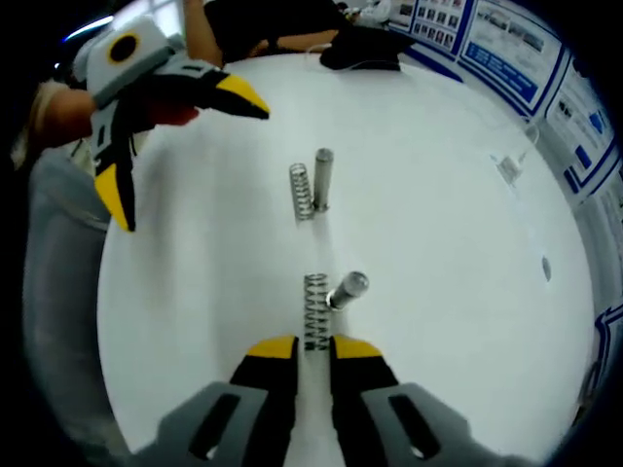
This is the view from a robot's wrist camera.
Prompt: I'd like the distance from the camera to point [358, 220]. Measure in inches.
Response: approx. 6.5 inches

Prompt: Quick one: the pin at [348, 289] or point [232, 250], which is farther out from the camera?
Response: point [232, 250]

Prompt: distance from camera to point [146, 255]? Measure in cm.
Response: approx. 14.3 centimeters

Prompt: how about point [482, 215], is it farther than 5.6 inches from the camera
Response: yes

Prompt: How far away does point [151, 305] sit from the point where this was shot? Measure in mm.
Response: approx. 125 millimeters

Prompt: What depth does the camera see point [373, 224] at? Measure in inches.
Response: approx. 6.5 inches

